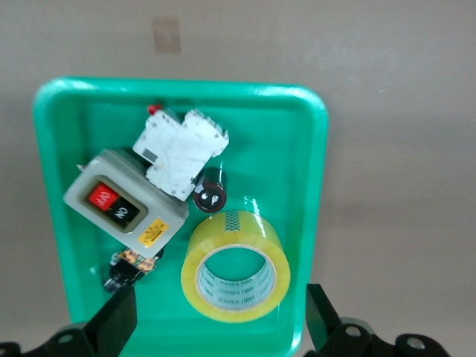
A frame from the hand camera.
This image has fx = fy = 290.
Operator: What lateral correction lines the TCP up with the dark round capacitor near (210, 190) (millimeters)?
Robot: 16mm to the left
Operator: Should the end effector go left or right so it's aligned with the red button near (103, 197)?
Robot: left
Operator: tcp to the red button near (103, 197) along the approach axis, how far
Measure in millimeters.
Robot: about 89mm
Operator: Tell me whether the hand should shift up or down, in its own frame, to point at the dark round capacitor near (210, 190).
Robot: up
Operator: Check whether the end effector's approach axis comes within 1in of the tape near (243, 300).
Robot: no
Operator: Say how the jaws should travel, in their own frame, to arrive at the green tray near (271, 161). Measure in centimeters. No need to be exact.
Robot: 4cm to the right, 7cm up, 15cm forward
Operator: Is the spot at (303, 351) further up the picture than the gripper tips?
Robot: no
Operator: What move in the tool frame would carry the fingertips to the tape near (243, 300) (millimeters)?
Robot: 14mm to the right, 82mm down, 146mm forward
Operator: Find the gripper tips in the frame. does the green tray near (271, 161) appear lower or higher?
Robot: higher
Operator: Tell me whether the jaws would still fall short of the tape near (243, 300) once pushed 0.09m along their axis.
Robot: yes
